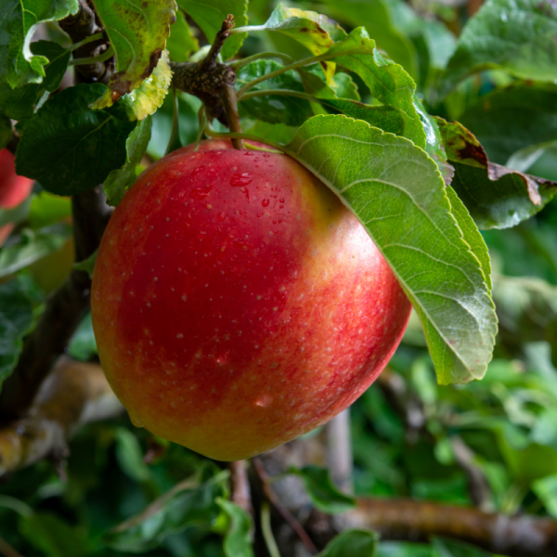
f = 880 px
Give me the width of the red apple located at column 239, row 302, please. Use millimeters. 74 mm.
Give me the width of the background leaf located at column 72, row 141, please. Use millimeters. 32 mm.
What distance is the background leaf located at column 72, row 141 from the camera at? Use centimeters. 23.1 cm.
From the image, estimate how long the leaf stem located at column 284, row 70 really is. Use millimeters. 30 mm.
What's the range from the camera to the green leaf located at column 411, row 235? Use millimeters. 197 mm.
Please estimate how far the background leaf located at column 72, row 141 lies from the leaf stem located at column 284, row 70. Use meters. 0.059 m.
